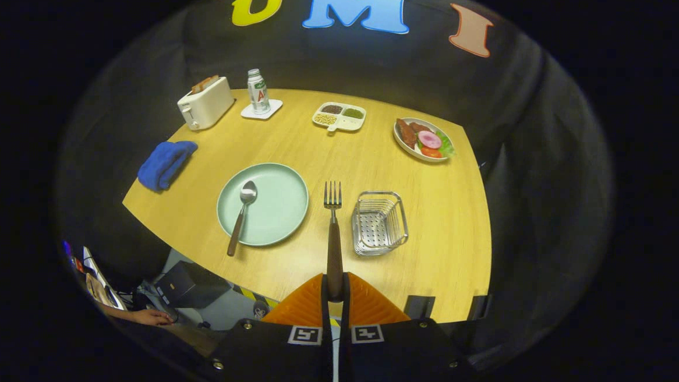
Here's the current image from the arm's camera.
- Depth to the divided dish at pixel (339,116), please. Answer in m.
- 0.574 meters
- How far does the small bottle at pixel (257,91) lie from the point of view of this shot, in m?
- 0.503 meters
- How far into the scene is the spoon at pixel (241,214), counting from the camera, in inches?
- 13.6 inches
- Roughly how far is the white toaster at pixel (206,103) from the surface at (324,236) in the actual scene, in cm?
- 62.5 centimeters
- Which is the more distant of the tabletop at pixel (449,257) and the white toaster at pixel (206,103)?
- the white toaster
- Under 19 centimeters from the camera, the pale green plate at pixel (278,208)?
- no
